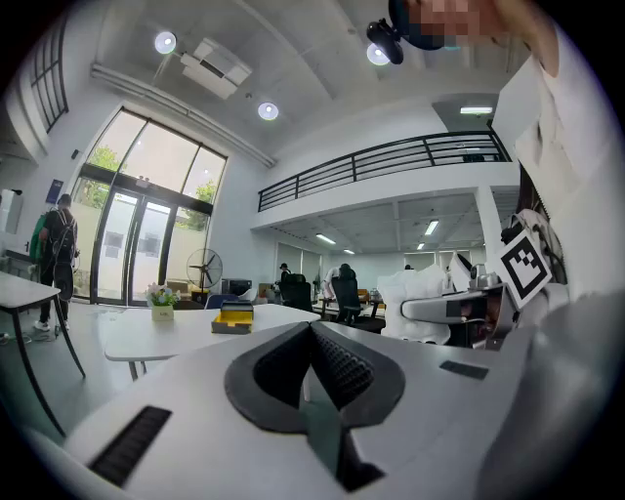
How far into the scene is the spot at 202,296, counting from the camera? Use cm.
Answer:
261.4 cm
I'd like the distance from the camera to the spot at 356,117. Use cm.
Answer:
297.4 cm
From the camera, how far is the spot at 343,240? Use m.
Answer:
5.582 m
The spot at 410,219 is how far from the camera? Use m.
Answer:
3.301 m
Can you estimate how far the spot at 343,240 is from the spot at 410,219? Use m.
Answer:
2.654 m
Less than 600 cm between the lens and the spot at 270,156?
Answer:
yes
